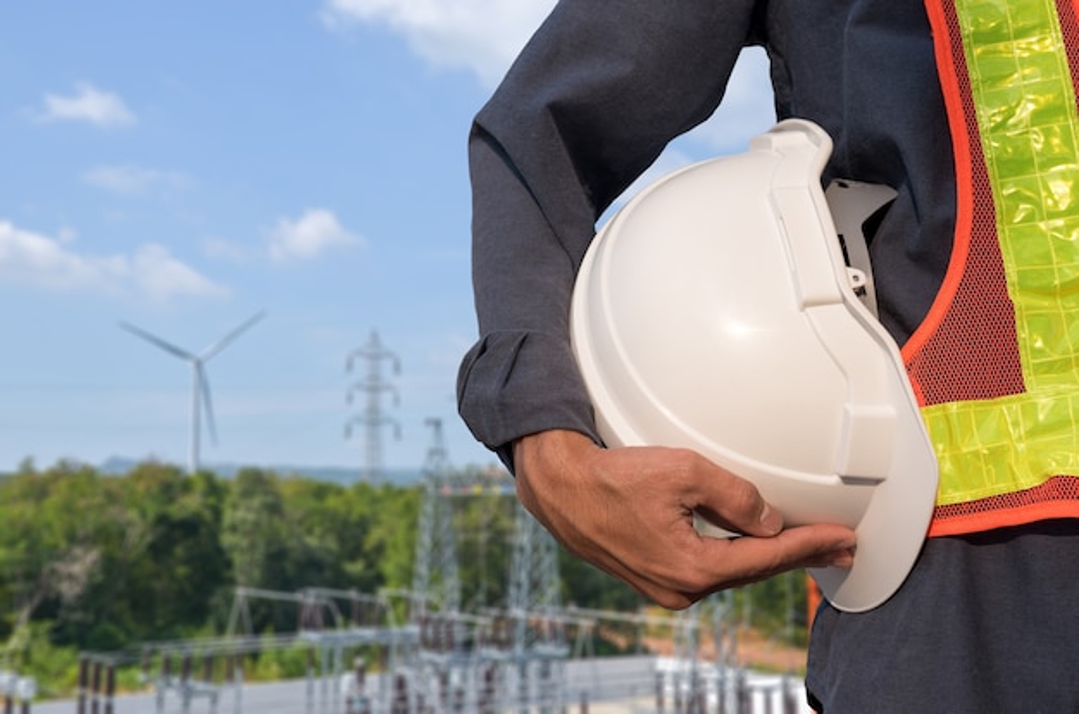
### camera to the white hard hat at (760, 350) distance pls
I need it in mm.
About 1217 millimetres.

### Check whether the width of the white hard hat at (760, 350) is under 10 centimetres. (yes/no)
No.

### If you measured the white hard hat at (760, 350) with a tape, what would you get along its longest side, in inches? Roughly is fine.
About 11 inches.

